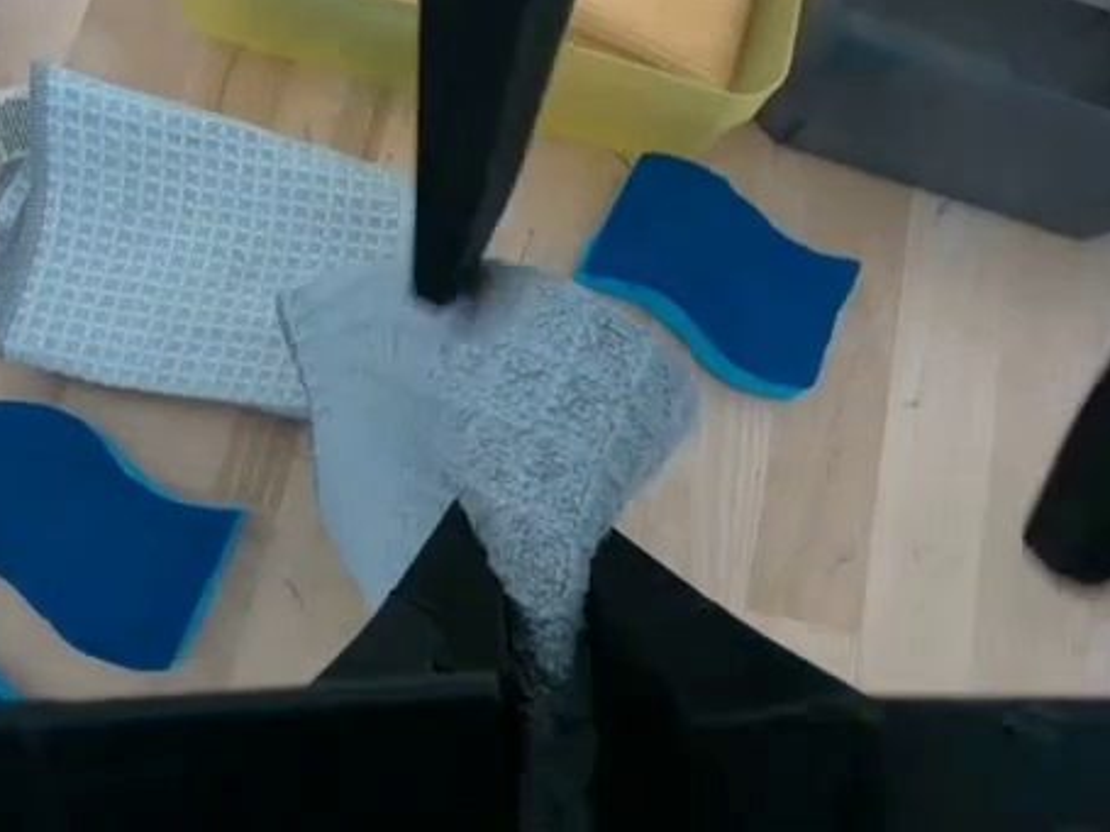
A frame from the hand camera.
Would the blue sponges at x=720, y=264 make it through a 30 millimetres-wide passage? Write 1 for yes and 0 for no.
0
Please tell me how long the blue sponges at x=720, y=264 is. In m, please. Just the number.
0.104
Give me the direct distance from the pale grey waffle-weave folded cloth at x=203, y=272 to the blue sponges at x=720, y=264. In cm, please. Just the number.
20.5
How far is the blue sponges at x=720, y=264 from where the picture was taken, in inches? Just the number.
12.6
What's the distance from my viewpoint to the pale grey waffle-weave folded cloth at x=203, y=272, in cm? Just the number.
30.2
